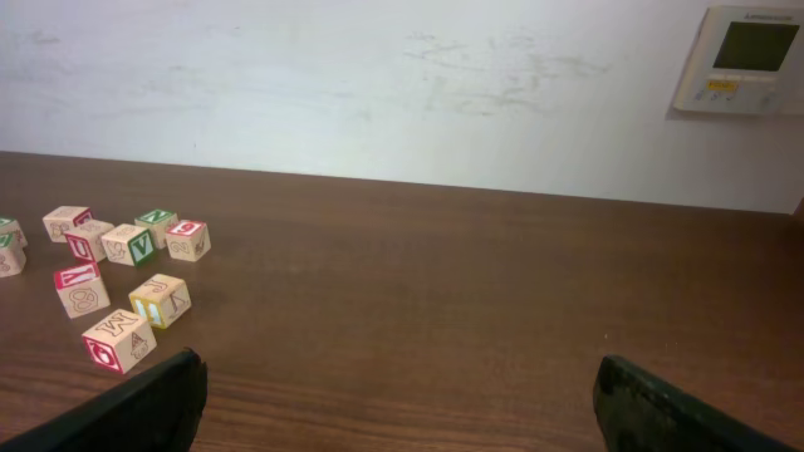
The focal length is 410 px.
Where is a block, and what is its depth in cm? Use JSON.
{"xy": [118, 339], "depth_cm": 29.0}
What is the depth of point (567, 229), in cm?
53.3
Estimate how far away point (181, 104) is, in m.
0.602
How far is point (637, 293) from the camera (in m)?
0.419
